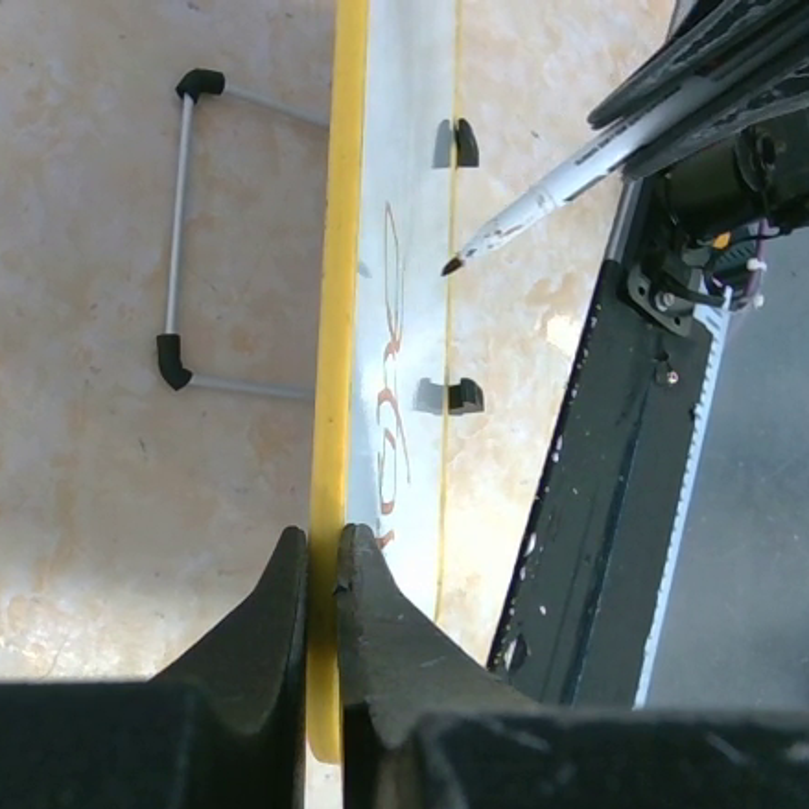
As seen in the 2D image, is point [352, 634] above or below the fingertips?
In the 2D image, point [352, 634] is below the fingertips.
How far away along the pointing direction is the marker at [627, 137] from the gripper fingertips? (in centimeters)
I'd say 11.1cm.
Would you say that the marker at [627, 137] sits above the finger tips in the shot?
Yes.
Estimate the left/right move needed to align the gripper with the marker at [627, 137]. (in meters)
Roughly 0.077m to the right.
